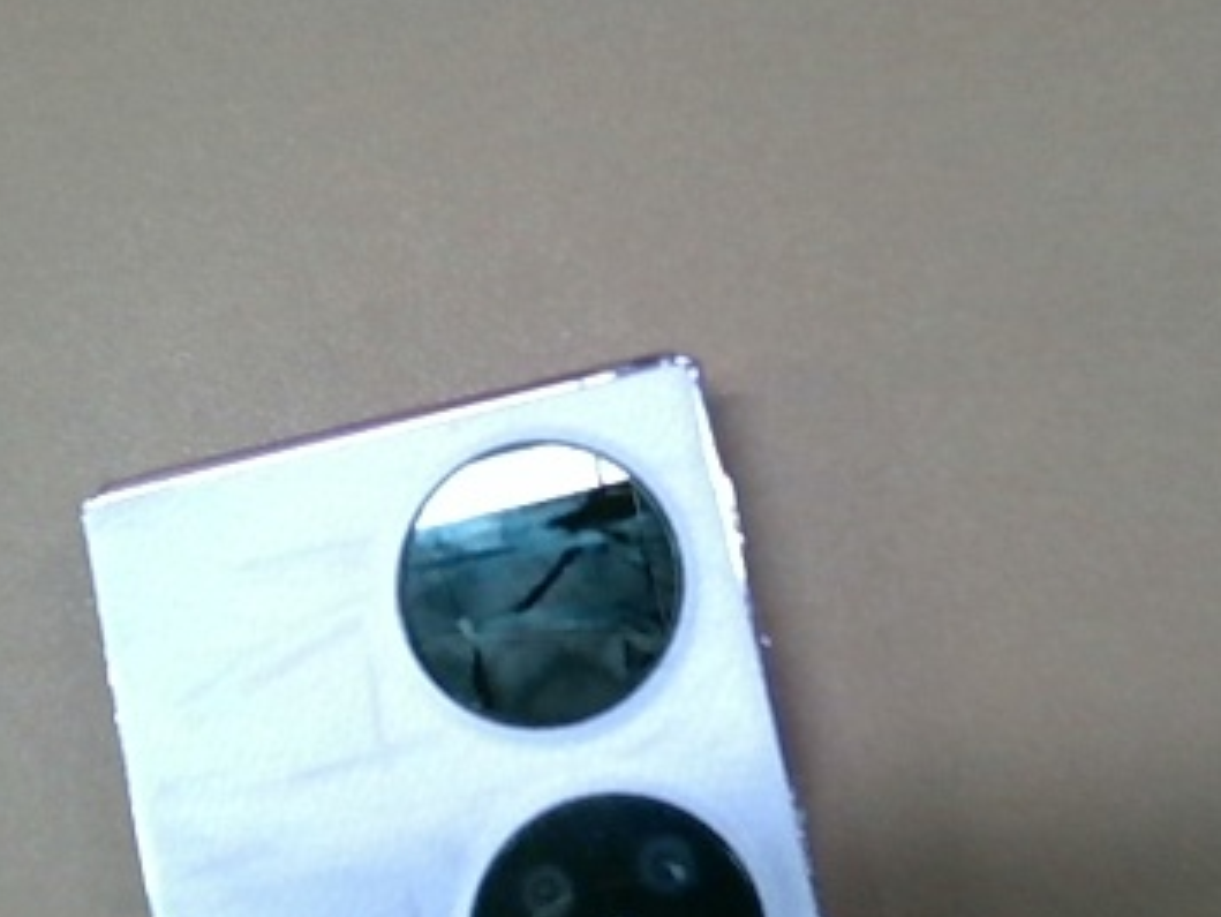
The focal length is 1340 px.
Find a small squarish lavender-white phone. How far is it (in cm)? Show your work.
Position in the image: (468, 825)
Edges: (144, 859), (773, 724)
Size in pixels = √((773 − 144)² + (859 − 724)²) = 643 px
Actual size ≈ 7.2 cm
Distance = focal length × actual size ÷ size in pixels = 1340 × 7.2 ÷ 643 = 15.0 cm
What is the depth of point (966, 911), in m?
0.16
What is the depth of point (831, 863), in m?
0.16
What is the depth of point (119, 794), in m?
0.17
